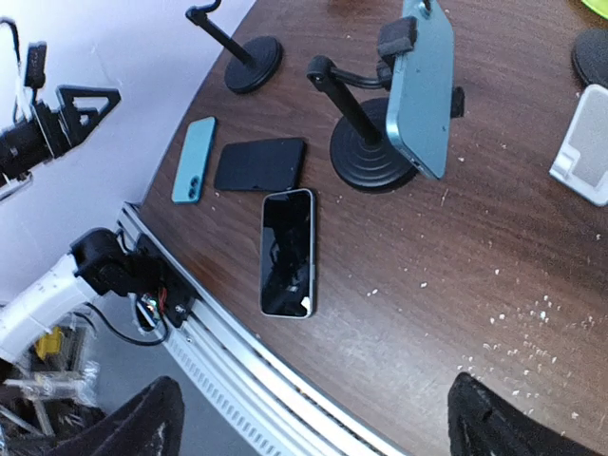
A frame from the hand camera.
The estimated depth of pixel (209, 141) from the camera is 48.9 cm.
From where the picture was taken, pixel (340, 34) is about 41.0 cm away.
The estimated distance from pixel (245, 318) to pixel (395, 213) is 22.3 cm.
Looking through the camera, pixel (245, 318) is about 39.0 cm away.
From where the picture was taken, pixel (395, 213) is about 32.3 cm away.
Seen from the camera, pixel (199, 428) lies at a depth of 39.2 cm.
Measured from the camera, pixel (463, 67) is 31.1 cm away.
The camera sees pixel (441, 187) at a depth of 30.4 cm.
